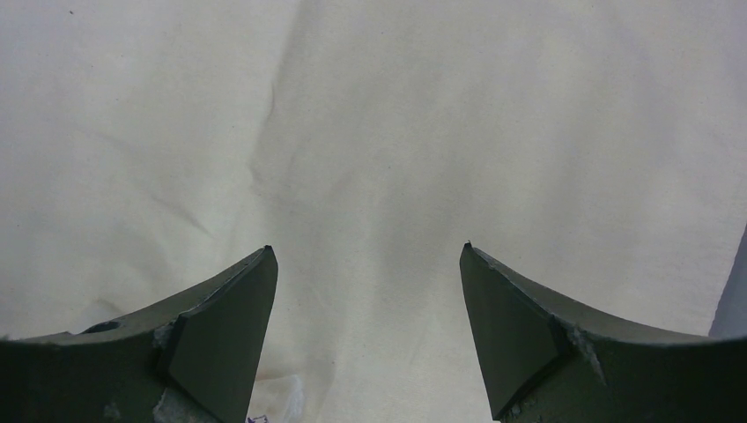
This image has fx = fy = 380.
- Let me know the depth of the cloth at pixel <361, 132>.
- 24.0 centimeters
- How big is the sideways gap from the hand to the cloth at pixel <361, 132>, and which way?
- 0.5 centimeters to the left
